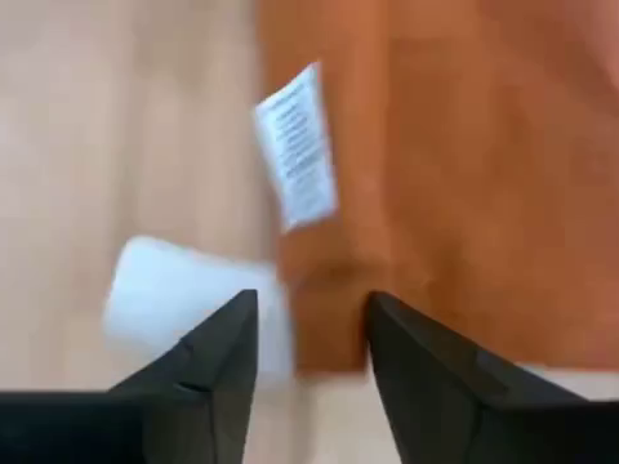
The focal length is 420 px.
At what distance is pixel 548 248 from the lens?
14.8 centimetres

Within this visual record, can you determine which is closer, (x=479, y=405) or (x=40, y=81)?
(x=479, y=405)

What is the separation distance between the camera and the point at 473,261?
0.14m

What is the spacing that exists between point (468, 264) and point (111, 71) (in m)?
0.14

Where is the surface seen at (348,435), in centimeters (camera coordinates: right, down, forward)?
(1.3, 7.0, 14.6)

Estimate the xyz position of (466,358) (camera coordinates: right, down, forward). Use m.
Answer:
(0.026, 0.021, 0.072)

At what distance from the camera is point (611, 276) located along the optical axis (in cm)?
14.8

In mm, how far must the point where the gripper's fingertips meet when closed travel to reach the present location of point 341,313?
11

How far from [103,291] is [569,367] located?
0.16 metres

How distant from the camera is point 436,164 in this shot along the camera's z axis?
0.15 metres

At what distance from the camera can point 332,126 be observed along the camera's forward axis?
0.13 meters

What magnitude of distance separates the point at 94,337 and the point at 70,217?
4.4 centimetres

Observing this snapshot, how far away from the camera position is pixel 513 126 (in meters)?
0.15

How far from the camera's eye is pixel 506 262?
14.6cm

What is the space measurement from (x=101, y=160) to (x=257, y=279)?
0.07 metres

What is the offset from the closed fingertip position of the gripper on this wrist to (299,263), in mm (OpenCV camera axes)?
(-5, -9, 15)

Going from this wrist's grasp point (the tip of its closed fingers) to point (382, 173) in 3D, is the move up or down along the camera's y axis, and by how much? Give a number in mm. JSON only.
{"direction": "up", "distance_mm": 38}

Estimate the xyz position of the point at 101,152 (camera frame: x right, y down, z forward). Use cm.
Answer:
(-7.5, -2.9, 14.6)

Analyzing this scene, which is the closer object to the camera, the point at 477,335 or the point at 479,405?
the point at 479,405

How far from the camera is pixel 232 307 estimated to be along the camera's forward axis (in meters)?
0.09

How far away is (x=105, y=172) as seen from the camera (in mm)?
146

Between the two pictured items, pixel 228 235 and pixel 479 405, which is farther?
pixel 228 235

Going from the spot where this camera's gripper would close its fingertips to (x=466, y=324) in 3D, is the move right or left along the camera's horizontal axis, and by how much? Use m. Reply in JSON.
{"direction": "right", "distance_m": 0.050}

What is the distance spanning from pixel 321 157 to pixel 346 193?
0.044 ft

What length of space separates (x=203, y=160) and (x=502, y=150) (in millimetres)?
105
